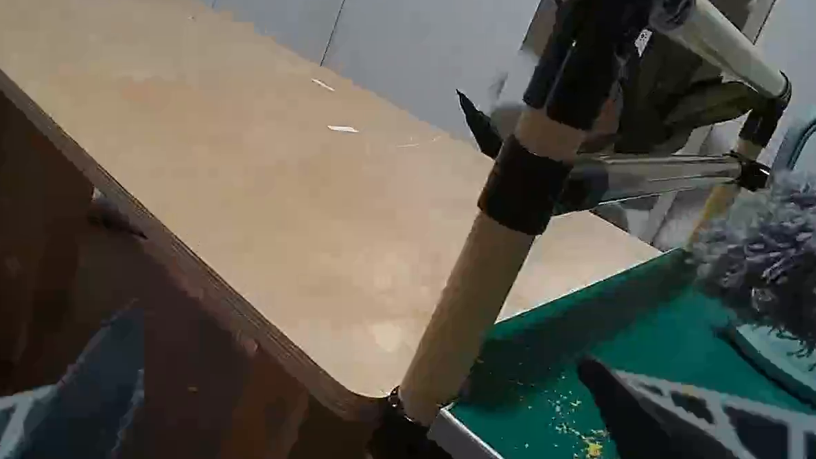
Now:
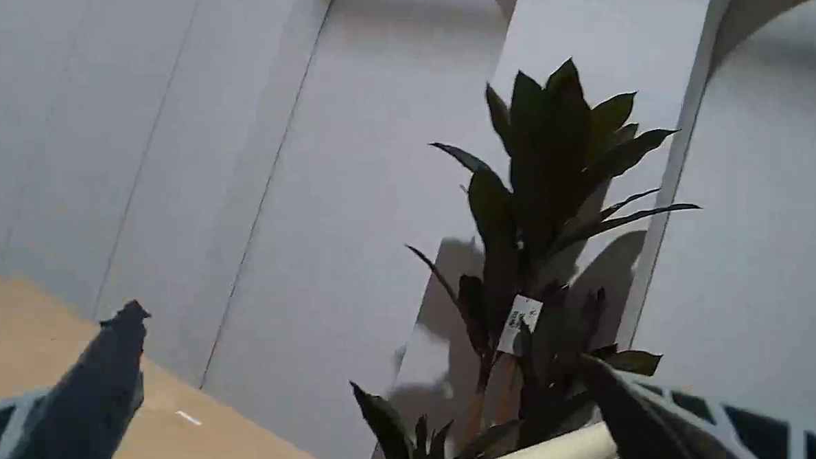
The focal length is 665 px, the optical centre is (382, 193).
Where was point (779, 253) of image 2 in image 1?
out of view
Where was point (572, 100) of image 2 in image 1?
out of view
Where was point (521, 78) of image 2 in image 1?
out of view
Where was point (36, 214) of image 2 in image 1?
out of view
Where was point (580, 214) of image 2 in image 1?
out of view
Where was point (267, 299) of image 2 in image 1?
[373, 24]
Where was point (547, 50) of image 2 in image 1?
out of view
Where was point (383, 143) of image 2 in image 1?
out of view
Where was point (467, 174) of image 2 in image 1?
out of view
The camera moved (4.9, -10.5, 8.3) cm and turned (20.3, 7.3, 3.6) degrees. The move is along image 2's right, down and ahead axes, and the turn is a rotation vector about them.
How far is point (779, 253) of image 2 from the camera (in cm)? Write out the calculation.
In image 1: out of view, so can't triangulate
Estimated depth: about 151.1 cm
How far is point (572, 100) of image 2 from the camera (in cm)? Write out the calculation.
In image 1: out of view, so can't triangulate
Estimated depth: about 131.5 cm
